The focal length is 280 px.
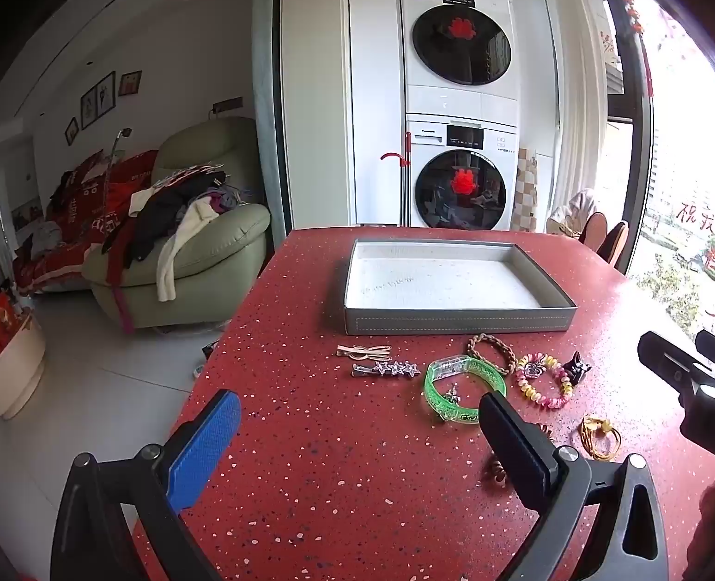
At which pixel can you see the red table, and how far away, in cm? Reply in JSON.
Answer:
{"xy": [332, 478], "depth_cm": 17.1}

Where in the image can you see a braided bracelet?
(491, 352)

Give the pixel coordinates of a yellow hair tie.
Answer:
(600,434)

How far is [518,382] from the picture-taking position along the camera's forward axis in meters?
0.233

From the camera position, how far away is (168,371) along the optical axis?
98.4 centimetres

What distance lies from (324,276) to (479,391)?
288 millimetres

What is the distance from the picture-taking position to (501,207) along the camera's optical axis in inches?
53.14

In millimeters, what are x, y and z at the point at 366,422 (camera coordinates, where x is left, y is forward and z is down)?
(-8, 213, 107)

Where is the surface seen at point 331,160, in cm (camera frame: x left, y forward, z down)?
(10.6, 107.7, -53.5)

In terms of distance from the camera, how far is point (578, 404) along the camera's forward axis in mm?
198

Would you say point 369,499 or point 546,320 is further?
point 546,320

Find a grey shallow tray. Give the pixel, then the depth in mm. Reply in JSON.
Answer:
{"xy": [456, 323], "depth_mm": 292}

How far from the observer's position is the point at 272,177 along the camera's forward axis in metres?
1.143

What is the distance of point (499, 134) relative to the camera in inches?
45.54

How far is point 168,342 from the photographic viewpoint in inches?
44.70

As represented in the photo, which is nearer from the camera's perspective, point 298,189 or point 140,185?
point 298,189

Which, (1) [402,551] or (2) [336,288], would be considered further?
(2) [336,288]

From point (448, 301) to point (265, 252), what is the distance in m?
1.044

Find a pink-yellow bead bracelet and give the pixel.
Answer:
(545,381)

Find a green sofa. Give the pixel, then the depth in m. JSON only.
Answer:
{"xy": [193, 252], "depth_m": 0.922}

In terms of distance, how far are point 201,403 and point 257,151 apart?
58.49 inches

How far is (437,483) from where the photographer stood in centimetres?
16.1

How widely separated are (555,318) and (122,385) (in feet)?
4.854
